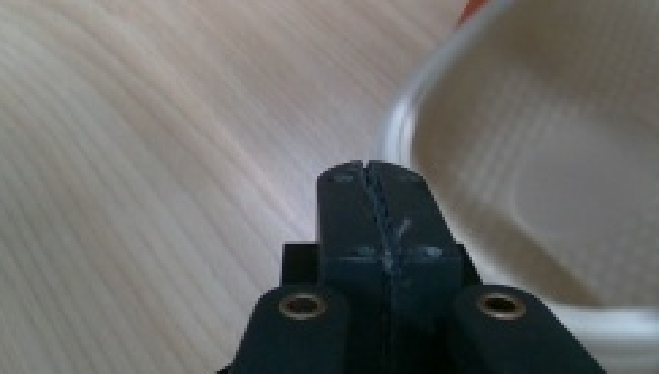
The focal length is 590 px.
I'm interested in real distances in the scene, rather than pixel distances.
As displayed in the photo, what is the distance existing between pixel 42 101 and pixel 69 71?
17mm

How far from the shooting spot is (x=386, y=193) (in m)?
0.09

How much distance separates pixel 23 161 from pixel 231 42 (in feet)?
0.29

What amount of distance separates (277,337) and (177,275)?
116 millimetres

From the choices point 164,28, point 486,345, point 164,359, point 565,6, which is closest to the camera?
point 486,345

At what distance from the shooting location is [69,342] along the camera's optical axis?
17.0 cm

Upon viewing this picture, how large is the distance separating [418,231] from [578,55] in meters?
0.08

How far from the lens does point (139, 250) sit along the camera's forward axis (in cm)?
18.3

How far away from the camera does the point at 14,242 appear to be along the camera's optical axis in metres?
0.19

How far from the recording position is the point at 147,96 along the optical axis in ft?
0.72

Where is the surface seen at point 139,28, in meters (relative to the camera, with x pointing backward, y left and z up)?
(-0.241, 0.079, 0.066)

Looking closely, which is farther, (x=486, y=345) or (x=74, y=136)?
(x=74, y=136)

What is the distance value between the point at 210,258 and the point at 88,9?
14.2cm

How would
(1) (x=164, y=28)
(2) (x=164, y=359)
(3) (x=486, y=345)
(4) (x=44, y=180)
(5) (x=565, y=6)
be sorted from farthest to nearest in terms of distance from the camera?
(1) (x=164, y=28)
(4) (x=44, y=180)
(2) (x=164, y=359)
(5) (x=565, y=6)
(3) (x=486, y=345)

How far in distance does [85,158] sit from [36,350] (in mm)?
69

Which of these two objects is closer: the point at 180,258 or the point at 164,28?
the point at 180,258

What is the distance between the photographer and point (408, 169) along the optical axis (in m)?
0.11

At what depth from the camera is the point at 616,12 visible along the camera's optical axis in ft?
0.46

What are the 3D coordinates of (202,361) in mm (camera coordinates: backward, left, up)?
(-161, 35, -48)

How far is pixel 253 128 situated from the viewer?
0.20m

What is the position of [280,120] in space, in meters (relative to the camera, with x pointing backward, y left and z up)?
(-0.204, 0.017, 0.023)

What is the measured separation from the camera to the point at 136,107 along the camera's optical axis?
217mm

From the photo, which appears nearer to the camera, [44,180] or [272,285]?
[272,285]
